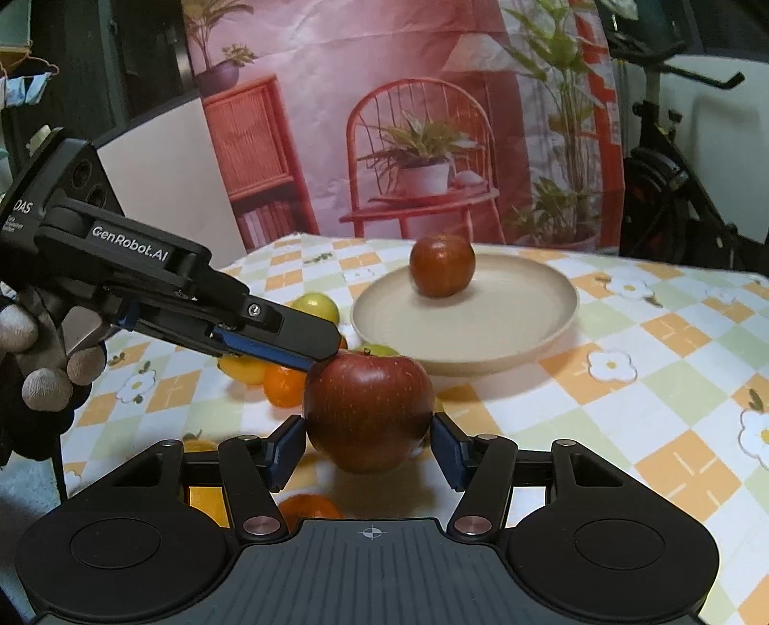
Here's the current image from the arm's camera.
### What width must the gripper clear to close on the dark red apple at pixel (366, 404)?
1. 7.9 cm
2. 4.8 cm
2.

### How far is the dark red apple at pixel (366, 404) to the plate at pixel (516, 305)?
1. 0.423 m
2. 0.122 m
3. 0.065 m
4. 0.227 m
4.

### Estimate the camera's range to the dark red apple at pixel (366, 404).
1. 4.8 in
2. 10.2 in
1.

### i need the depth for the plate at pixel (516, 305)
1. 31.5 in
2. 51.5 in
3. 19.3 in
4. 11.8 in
4.

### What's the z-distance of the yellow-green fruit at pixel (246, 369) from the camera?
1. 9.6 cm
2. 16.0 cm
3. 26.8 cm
3.

